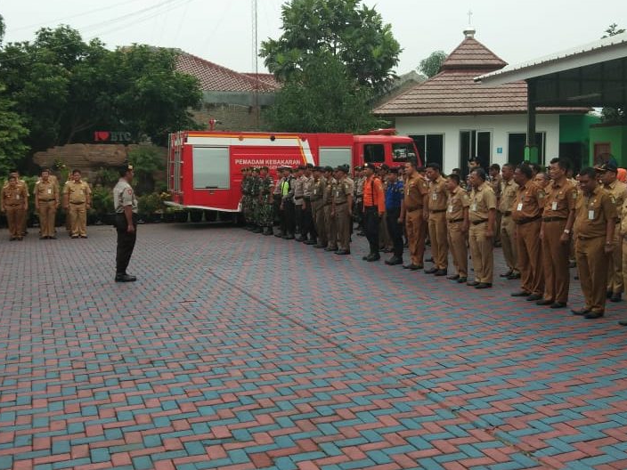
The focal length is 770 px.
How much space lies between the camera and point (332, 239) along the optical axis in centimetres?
1567

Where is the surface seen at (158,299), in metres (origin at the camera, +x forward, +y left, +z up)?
(10.10, 2.04, -0.85)

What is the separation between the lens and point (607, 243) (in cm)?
842

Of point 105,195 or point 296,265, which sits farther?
point 105,195

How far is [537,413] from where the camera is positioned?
5.42m

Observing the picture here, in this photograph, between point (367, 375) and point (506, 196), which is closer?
point (367, 375)

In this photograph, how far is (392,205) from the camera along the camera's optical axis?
1399 cm

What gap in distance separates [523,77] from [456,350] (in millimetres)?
11502

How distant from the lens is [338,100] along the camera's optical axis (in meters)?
28.6

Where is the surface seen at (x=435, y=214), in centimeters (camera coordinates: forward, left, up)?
(1205, -191, 31)

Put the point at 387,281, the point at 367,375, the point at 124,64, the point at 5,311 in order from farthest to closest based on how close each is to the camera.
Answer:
1. the point at 124,64
2. the point at 387,281
3. the point at 5,311
4. the point at 367,375

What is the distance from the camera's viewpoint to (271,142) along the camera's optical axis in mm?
20941

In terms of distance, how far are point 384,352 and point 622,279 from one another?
3.52 metres

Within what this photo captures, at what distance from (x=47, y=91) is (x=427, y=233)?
58.2ft

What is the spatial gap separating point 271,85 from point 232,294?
32.5 metres

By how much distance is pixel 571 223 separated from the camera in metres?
9.06

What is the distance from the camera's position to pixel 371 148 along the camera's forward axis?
22001mm

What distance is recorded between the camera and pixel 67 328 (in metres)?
8.39

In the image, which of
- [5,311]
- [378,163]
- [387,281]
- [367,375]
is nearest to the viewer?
[367,375]

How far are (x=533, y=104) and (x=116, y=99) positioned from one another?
15.7 metres

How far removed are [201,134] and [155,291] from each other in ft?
32.8

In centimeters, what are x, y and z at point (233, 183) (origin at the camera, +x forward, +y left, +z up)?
(2076, 214, 138)
